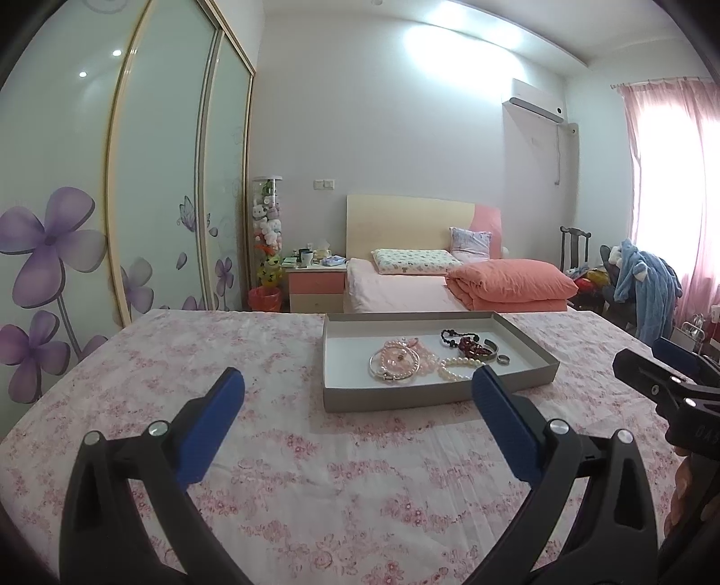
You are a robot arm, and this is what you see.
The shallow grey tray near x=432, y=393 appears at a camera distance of 28.7 centimeters.
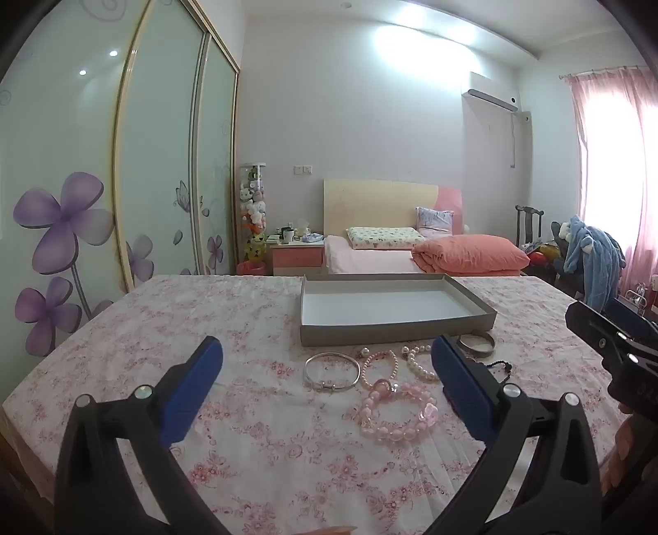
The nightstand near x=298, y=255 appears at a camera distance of 217.5 centimeters.
